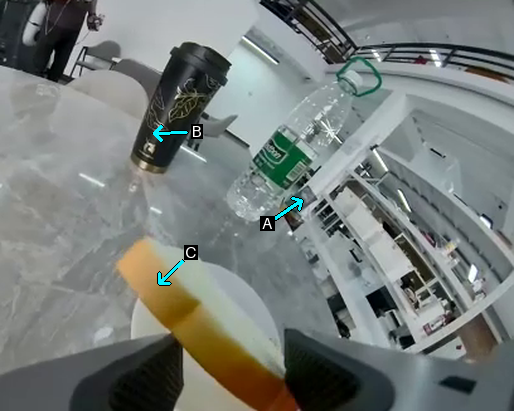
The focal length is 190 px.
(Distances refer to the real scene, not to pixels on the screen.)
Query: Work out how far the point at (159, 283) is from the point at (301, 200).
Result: 90.8 inches
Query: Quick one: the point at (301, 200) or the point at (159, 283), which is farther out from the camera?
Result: the point at (301, 200)
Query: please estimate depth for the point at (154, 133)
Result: 9.6 inches
